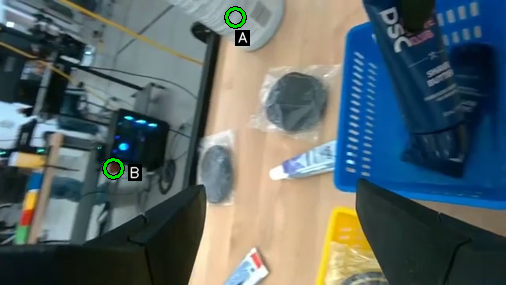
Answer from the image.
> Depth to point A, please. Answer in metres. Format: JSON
{"value_m": 0.36}
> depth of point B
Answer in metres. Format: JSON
{"value_m": 2.51}
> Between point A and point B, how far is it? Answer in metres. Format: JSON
{"value_m": 2.58}
